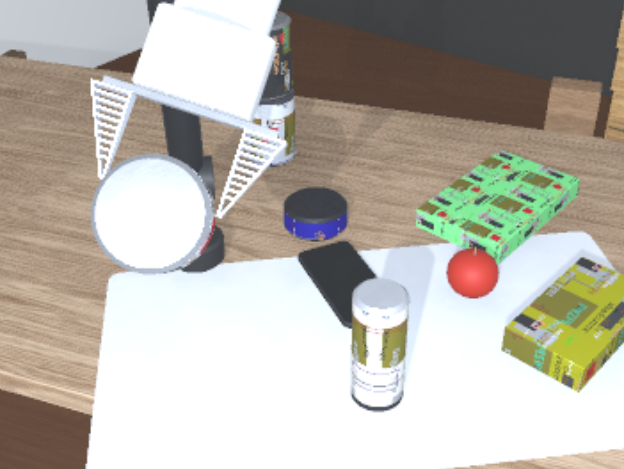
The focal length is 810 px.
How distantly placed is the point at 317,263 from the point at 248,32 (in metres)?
0.477

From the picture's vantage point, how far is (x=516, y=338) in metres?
0.868

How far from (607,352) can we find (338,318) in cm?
28.7

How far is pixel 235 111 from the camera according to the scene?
1.855ft

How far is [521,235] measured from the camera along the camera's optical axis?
1.036 meters

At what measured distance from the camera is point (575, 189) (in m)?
1.120

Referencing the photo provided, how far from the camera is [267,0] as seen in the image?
22.41 inches

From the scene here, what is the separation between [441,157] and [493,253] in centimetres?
26.2

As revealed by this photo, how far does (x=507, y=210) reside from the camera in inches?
41.74

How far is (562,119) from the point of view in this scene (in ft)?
7.495

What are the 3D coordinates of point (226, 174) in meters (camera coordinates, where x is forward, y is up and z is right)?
(1.198, 0.088, -0.126)

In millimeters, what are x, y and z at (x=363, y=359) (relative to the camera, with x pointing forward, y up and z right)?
(784, -119, 49)

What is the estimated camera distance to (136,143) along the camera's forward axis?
1281 mm

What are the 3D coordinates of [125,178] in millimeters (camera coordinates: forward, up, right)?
(566, 39, -130)

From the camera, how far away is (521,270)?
1.005 meters
